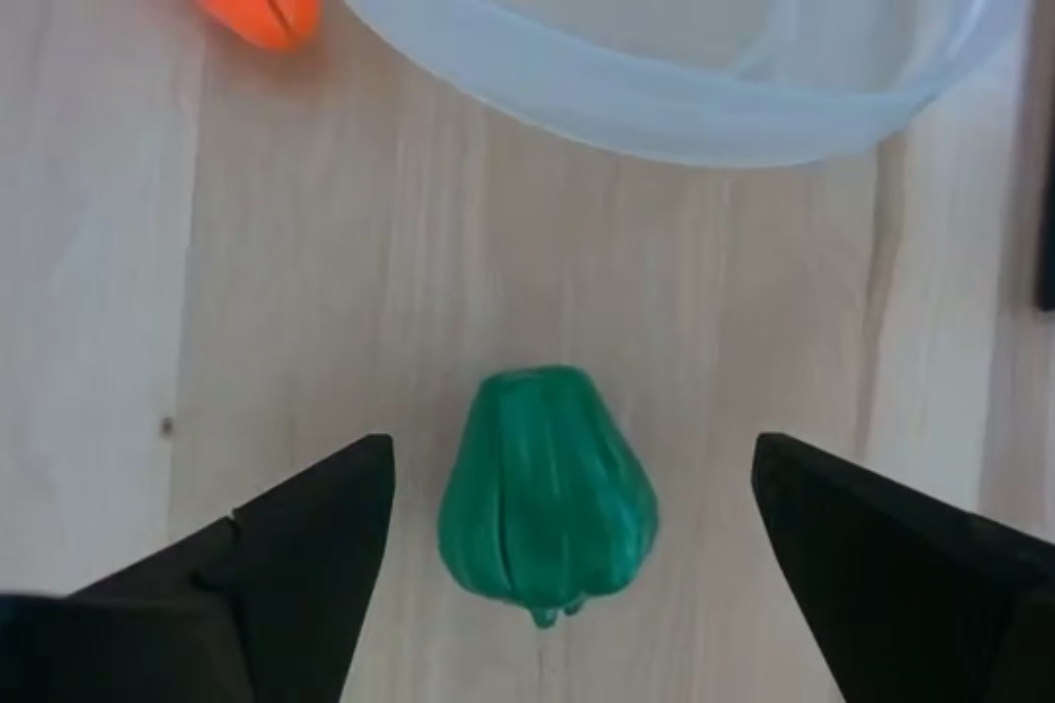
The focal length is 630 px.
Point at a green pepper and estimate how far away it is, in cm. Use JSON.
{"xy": [549, 498], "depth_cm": 13.7}
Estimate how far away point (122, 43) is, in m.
0.147
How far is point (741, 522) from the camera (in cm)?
18.0
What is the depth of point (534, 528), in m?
0.136
